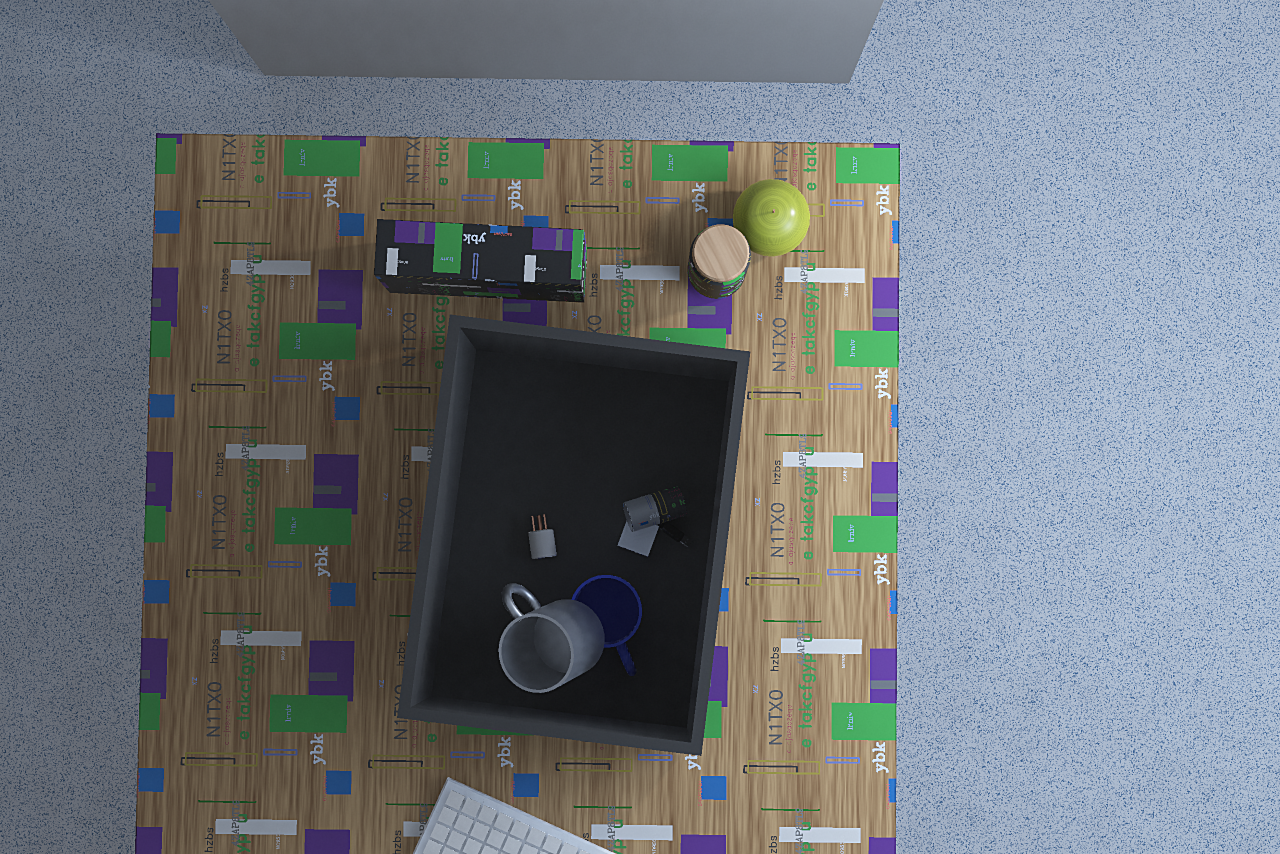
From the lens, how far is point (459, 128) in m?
3.147

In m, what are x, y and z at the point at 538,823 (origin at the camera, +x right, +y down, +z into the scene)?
(-0.108, 0.423, 2.349)

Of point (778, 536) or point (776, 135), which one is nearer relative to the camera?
point (778, 536)

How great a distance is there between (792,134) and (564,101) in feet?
1.081

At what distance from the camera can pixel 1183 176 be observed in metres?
3.141

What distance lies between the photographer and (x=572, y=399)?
7.844ft

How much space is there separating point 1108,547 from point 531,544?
108.5 cm

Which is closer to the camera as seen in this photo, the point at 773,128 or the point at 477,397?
the point at 477,397

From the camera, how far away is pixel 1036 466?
10.212 ft

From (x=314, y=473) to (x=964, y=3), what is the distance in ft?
4.275

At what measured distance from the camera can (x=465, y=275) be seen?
2.257 metres

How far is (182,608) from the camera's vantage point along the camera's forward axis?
2379 millimetres

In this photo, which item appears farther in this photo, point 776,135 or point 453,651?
point 776,135

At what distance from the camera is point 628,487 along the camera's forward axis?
2.384m

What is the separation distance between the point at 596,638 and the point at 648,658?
14.7cm

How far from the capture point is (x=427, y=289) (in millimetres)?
2356

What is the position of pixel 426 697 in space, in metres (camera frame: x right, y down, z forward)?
(-0.225, 0.285, 2.314)
